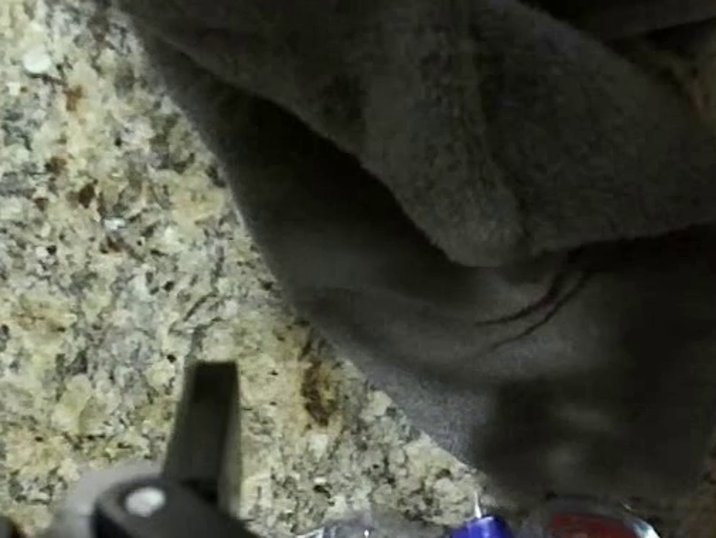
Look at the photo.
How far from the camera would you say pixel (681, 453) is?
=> Close to 45.0 cm.
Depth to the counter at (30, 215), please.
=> The camera is 40.7 cm from the counter at (30, 215).
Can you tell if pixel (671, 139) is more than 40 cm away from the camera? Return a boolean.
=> False
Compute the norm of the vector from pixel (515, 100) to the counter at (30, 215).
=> 21.0 cm
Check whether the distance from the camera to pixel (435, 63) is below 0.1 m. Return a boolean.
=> False
